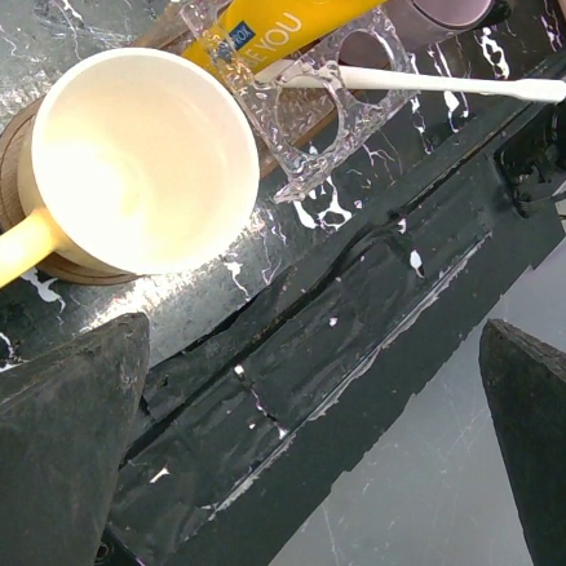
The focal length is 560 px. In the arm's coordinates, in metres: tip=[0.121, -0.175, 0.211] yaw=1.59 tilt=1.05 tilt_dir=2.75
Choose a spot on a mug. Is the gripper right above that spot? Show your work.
Mug: at (138, 155)
Going straight down, the gripper lands at: (112, 304)
Error right in the image ≈ -0.022 m, ignoring height (the point only appears right of the landing spot because of the viewpoint)
Error up in the image ≈ 0.058 m
Image right, in the arm's axes = (cos(yaw), sin(yaw)) = (cos(1.59), sin(1.59)) = (-0.019, 1.000)
Image up, in the arm's axes = (-sin(yaw), cos(yaw)) = (-1.000, -0.019)
Move = error right * image right + error up * image up = -0.022 * (-0.019, 1.000) + 0.058 * (-1.000, -0.019) = (-0.058, -0.023) m
Target = tip + move = (0.121, -0.175) + (-0.058, -0.023) = (0.063, -0.198) m
Length of the move = sqrt((-0.058)^2 + (-0.023)^2) = 0.062 m
Lined up (within 0.02 m)? 0.062 >= 0.02, so no
